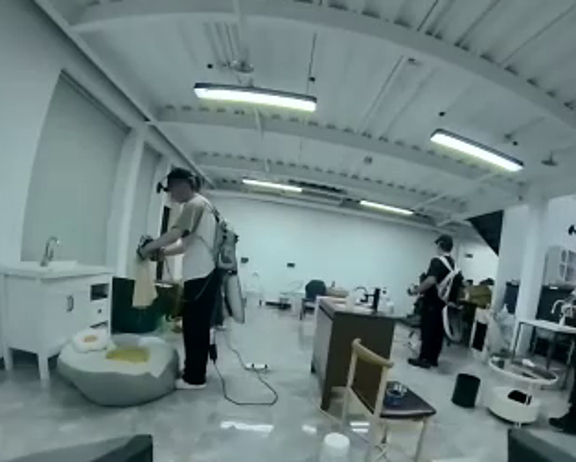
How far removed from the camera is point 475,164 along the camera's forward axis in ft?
11.63

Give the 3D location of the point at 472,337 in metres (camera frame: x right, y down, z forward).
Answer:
(2.860, 1.565, 3.496)

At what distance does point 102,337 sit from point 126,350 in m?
0.28

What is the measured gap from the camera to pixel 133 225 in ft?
13.20

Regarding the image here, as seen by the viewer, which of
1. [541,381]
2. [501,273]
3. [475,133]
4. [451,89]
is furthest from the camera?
[501,273]

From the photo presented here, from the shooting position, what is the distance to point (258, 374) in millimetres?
2278

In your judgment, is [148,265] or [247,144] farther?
[247,144]

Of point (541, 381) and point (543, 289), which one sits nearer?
point (541, 381)

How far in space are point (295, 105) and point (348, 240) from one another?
2716 mm

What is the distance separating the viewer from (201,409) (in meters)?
1.58

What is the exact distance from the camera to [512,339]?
293.6 centimetres

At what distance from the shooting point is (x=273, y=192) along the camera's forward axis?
5062mm

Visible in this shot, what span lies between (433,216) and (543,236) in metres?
1.98

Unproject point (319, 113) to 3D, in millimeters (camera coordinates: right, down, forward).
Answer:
(343, -1441, 3396)

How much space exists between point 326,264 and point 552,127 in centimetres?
374.6

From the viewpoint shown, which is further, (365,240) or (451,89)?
(365,240)

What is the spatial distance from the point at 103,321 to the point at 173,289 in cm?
141.7

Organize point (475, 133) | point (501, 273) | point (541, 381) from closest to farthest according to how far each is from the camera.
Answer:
point (541, 381), point (475, 133), point (501, 273)

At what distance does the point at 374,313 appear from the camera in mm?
1793

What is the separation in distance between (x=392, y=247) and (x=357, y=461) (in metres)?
4.10

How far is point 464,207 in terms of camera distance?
4.61 m

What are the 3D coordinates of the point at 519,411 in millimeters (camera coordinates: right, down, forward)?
(1767, 1307, 1356)

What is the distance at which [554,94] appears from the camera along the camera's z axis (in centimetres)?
175.5
